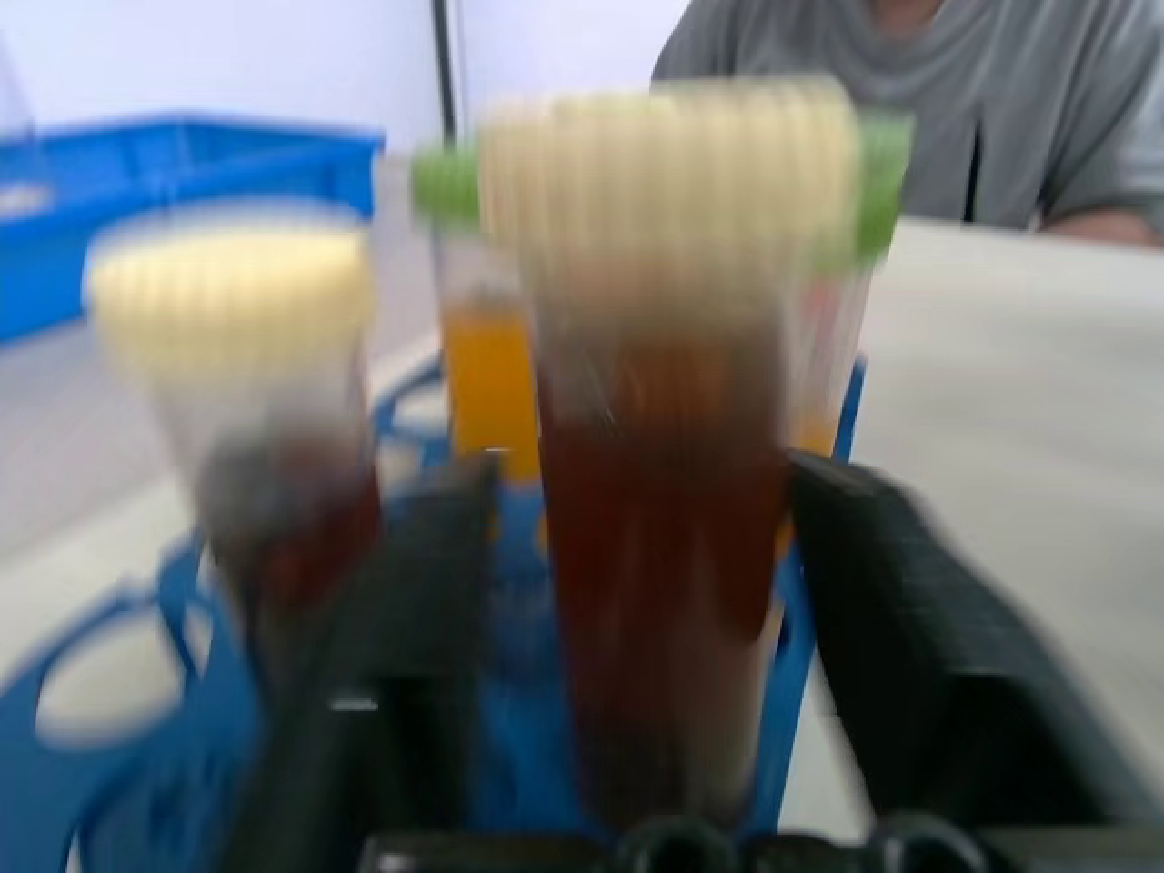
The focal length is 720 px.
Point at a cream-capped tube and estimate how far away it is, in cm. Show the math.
Pixel: (244, 290)
Opposite edges: (88, 301), (371, 280)
Size in the image = √((371 - 88)² + (301 - 280)²) = 284 px
True size ≈ 3.5 cm
Depth = focal length · true size / size in the image = 720 · 3.5 / 284 = 8.9 cm
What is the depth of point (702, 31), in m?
0.786
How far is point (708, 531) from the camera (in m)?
0.083
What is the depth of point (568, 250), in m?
0.070
